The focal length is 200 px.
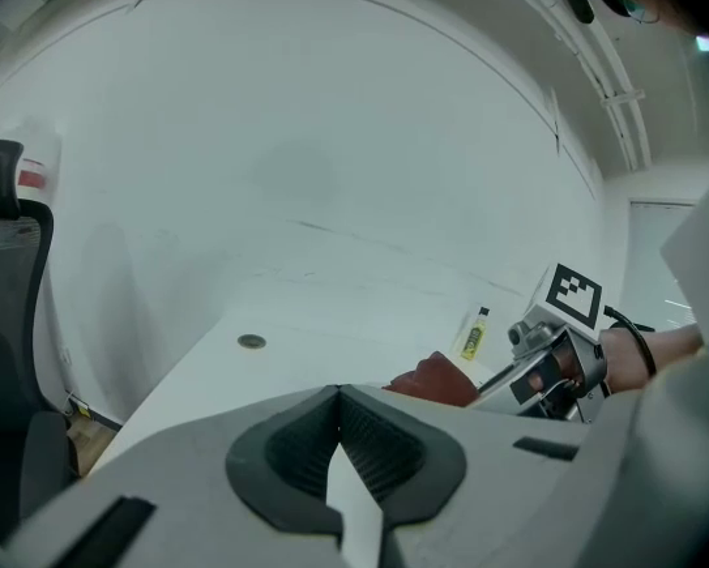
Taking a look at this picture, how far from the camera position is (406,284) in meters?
0.63

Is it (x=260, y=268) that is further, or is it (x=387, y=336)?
(x=387, y=336)

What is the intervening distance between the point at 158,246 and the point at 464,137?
1.08 m

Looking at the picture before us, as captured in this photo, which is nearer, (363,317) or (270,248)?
(270,248)

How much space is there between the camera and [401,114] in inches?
20.71

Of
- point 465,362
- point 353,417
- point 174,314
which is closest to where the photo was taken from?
point 353,417

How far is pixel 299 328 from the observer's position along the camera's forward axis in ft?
1.86

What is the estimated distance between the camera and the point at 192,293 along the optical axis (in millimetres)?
459

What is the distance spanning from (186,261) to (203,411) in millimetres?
434

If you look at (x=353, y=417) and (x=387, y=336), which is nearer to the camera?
(x=353, y=417)

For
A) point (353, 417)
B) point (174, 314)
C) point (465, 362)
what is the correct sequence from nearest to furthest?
point (353, 417) < point (174, 314) < point (465, 362)

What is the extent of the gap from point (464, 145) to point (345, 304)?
0.72m

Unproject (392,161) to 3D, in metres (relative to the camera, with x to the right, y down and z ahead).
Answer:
(0.121, -0.372, 0.548)

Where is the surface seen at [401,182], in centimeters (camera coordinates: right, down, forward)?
(14.8, -31.1, 56.8)

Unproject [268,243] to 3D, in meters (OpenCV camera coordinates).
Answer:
(-0.232, -0.112, 0.499)

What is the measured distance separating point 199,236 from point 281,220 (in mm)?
239

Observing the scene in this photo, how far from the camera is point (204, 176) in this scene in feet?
1.36

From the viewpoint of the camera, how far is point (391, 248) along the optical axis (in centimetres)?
59.7

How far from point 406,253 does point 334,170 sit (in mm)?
328

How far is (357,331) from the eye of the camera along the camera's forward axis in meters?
0.62

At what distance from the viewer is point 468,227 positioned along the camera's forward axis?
2.176ft

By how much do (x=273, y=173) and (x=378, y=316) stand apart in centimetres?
52.5

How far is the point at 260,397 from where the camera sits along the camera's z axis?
0.27 meters
